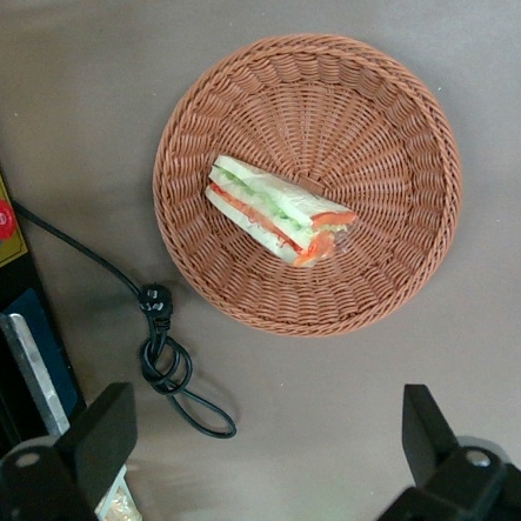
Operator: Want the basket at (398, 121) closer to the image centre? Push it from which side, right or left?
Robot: right
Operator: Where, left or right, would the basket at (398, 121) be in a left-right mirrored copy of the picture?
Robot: left
